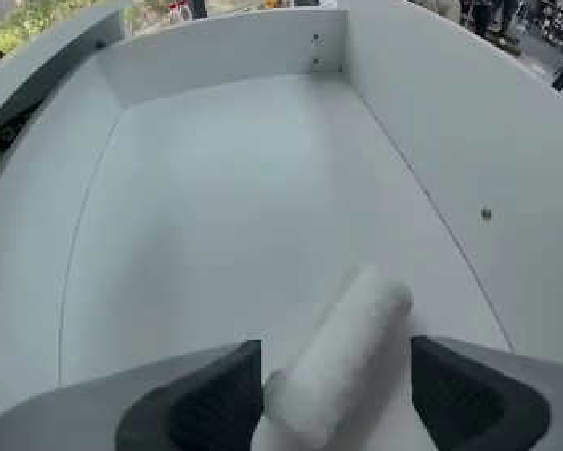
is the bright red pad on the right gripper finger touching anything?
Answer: The pad on the right finger is black, not red.
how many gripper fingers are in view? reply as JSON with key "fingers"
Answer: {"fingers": 2}
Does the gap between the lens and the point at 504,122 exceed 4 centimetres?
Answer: yes
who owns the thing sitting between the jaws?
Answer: can't tell from the photo
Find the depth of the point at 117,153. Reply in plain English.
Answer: Its depth is about 23 centimetres.
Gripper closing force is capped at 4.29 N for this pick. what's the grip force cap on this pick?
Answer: 4.29 N
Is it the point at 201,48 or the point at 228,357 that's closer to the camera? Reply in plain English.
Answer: The closer one is the point at 228,357.
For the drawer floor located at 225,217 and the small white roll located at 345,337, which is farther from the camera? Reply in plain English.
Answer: Farther: the drawer floor
